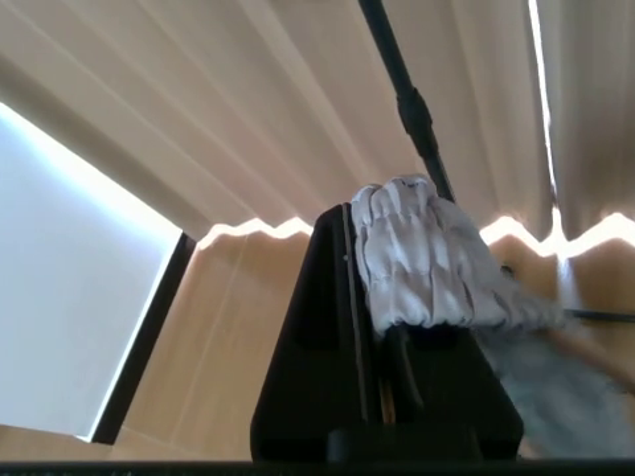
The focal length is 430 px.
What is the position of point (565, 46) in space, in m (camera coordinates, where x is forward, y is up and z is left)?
(0.695, 0.311, -0.402)

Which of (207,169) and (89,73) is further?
(207,169)

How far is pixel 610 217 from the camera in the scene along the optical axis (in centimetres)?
108.9

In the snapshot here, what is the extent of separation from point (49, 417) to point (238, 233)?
3.094 feet

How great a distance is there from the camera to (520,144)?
92.9 centimetres

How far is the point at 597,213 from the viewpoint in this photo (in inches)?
42.20

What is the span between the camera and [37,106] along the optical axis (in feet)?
4.096

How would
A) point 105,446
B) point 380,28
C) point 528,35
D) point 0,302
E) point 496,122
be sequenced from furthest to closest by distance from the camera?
point 105,446 → point 0,302 → point 496,122 → point 528,35 → point 380,28

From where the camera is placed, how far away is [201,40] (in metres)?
0.905

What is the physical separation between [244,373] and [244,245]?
1.704 ft

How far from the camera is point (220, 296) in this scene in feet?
5.665

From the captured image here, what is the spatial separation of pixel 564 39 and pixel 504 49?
0.299 feet

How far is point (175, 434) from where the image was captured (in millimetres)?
1521

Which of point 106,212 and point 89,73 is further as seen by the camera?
point 106,212

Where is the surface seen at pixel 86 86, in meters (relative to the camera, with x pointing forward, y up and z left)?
(1.171, 0.405, 0.616)

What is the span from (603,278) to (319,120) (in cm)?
82.7

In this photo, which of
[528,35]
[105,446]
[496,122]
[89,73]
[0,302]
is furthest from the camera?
[105,446]

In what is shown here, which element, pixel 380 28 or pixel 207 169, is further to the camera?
pixel 207 169

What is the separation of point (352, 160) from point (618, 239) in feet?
2.378

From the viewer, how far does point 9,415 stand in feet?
4.784

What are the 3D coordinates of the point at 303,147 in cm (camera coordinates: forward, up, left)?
(116.2, 24.3, 3.7)

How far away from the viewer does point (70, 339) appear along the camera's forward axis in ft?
5.128

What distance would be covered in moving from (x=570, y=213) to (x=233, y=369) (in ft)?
3.805
